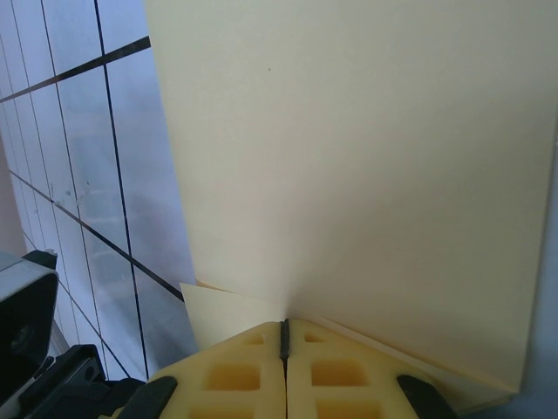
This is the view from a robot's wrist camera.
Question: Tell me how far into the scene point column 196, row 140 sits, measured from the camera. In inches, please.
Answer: 4.3 inches

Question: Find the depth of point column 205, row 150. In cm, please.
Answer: 10.6 centimetres

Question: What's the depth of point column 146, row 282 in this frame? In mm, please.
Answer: 175 millimetres

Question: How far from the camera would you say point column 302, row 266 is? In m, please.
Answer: 0.086 metres

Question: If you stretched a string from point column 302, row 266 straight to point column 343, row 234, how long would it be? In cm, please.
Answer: 1.6 centimetres

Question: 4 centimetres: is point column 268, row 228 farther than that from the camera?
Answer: yes

